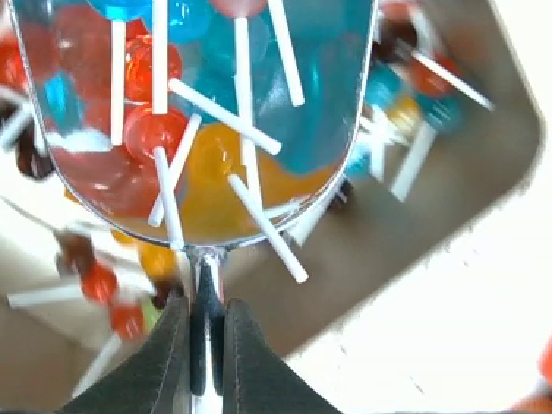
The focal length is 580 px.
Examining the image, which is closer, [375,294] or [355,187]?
[375,294]

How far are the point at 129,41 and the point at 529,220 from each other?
0.222 m

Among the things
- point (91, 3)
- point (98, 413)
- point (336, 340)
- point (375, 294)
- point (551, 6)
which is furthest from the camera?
point (336, 340)

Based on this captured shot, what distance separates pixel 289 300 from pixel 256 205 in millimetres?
100

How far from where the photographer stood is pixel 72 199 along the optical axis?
0.202 meters

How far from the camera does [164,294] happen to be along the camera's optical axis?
22.2 cm

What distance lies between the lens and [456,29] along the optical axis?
18.6 centimetres

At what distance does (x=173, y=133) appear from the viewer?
0.120 m

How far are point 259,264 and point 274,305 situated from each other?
0.023 metres

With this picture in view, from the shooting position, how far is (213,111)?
118 millimetres

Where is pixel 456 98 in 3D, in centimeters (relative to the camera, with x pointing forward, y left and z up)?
(21.1, -6.4, 3.8)

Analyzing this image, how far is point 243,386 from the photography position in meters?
0.087

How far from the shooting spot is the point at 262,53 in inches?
4.64

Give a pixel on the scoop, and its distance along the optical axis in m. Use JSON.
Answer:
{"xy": [189, 46], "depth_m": 0.115}

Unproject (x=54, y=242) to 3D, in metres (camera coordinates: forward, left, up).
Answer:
(0.208, 0.082, -0.013)

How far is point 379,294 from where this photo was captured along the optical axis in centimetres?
19.2

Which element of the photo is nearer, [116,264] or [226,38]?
[226,38]

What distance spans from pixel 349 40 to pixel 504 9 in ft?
0.402

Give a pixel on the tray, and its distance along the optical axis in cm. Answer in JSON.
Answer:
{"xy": [450, 220], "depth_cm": 19.4}
